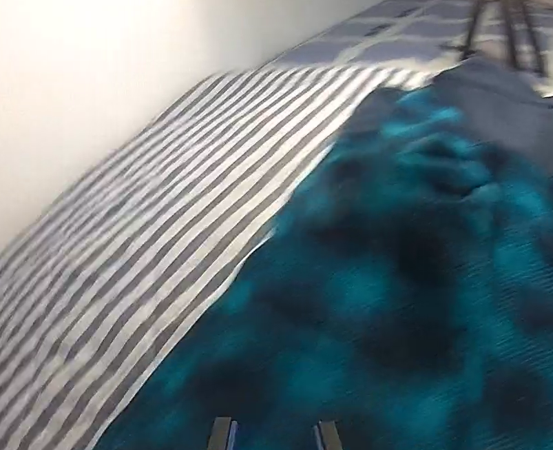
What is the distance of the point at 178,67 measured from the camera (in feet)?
1.731

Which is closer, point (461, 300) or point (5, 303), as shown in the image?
point (461, 300)

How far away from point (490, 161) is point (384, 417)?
182 millimetres

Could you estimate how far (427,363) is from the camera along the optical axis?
0.509 ft

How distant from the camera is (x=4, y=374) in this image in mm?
247

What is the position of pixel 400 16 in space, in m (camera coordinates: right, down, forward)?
(0.235, -0.413, 0.728)

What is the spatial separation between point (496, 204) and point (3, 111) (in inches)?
17.35

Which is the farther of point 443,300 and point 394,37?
point 394,37

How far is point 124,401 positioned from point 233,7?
0.559 metres

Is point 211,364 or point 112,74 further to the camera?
point 112,74

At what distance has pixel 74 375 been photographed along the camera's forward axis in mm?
229

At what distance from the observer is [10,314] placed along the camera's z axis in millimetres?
294

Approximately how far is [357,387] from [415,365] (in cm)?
2.5

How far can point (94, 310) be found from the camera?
0.882ft

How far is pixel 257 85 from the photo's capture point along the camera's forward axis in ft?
1.650

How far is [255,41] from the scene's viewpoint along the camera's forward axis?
2.044ft

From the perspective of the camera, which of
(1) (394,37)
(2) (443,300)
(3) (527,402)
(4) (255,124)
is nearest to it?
(3) (527,402)

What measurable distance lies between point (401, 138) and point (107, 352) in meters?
0.225

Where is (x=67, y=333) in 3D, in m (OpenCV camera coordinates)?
(-0.144, 0.069, 0.259)

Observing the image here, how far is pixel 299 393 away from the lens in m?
0.156

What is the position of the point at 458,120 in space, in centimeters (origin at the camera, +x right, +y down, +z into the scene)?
(13.1, -8.1, 28.5)

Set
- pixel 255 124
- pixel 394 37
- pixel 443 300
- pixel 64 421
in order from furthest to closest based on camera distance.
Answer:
pixel 394 37, pixel 255 124, pixel 64 421, pixel 443 300

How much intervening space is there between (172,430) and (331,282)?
9.5cm
